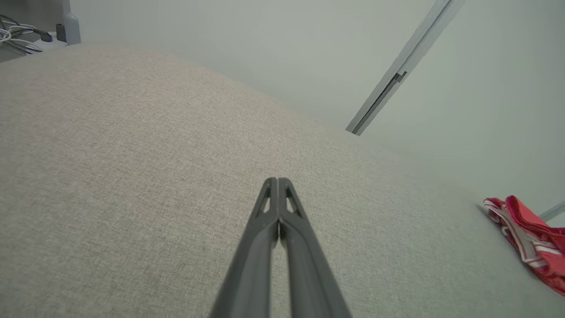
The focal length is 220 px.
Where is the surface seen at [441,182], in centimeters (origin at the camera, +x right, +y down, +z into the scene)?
(35.1, 3.1, 47.5)

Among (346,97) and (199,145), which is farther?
(346,97)

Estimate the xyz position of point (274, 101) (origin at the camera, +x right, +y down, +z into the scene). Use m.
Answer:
(-0.018, -0.131, 0.425)

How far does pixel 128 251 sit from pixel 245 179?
117 mm

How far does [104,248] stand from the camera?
5.58 inches

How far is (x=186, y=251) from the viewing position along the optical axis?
161 millimetres

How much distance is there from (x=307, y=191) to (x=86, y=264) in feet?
0.65

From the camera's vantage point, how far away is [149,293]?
13.6 cm

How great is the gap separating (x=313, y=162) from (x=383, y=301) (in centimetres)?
17.7

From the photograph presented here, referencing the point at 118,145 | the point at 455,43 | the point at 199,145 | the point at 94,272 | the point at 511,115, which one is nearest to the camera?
the point at 94,272

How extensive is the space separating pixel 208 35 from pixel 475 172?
3.615 feet

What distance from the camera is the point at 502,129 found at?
73.1 centimetres

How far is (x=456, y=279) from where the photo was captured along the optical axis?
0.829 ft

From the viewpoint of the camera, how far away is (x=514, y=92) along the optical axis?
0.65 m

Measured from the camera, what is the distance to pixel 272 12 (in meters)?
0.60

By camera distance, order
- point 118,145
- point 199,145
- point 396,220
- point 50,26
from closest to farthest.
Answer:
1. point 118,145
2. point 199,145
3. point 396,220
4. point 50,26

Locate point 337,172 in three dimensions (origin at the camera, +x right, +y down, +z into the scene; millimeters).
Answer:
(76, 5, 309)

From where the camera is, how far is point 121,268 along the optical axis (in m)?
0.14

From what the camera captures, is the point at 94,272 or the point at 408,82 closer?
the point at 94,272

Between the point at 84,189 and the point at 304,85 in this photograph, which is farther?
the point at 304,85

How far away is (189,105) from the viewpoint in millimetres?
286

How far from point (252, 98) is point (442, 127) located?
71.9 cm
